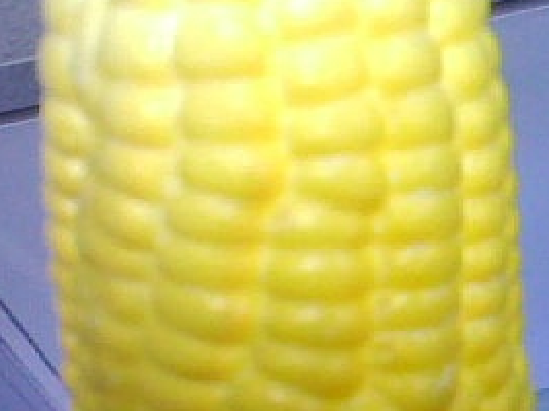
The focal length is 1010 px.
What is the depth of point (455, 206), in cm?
8.8
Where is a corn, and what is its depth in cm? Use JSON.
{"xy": [284, 222], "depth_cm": 8.3}
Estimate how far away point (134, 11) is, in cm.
8.1
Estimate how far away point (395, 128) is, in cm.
8.3
